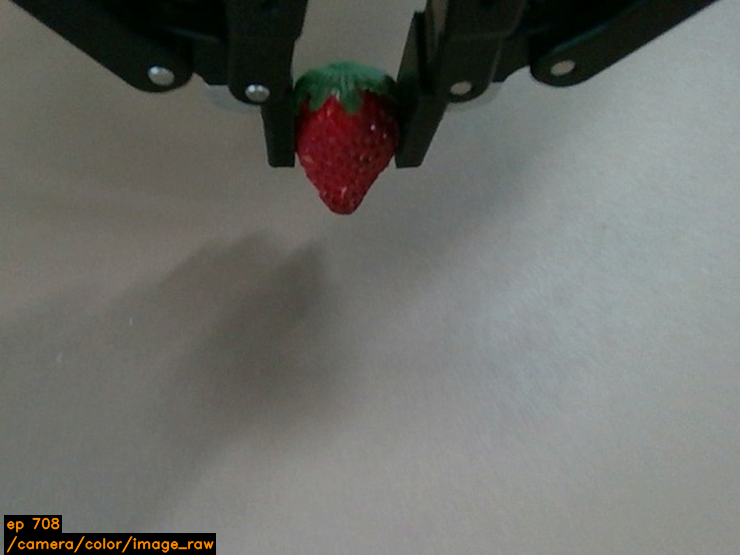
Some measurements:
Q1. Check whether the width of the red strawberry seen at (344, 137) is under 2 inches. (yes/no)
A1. Yes.

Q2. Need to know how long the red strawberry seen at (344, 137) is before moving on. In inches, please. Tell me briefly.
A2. I make the red strawberry seen at (344, 137) about 1.5 inches.

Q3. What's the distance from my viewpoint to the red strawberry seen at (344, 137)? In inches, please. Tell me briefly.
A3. Approximately 5.4 inches.

